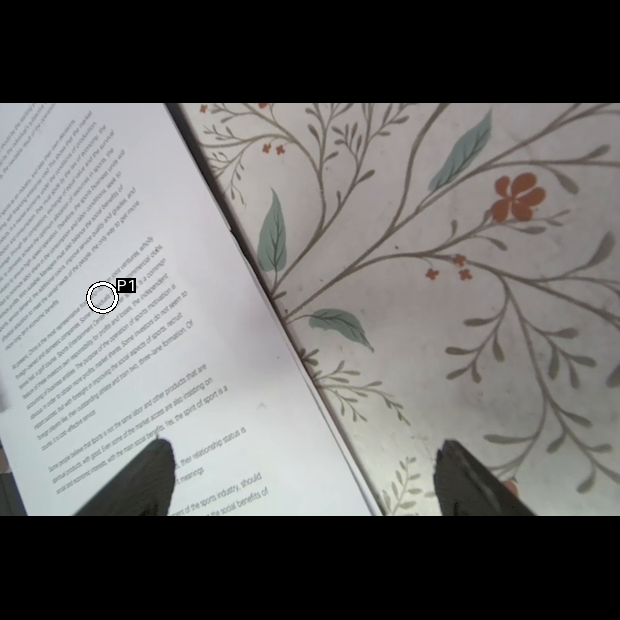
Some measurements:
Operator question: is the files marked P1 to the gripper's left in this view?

Yes.

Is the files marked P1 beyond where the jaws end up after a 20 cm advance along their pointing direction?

No.

